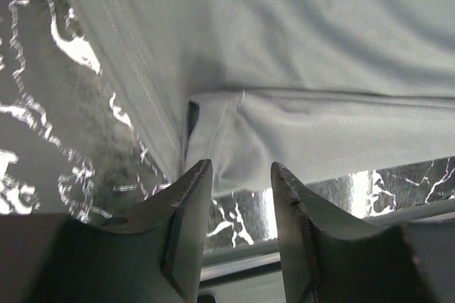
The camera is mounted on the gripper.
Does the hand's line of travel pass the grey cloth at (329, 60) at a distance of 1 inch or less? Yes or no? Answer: no
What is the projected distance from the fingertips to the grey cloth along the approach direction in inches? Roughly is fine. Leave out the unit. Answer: 3
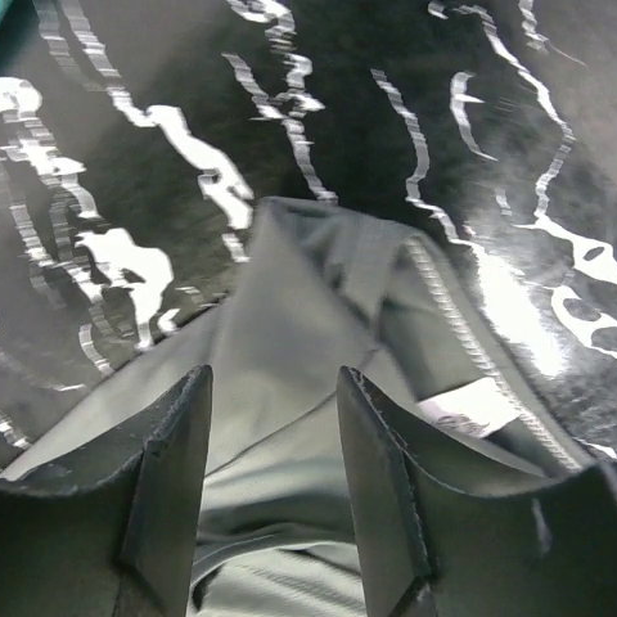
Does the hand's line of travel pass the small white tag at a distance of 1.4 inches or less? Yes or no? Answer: no
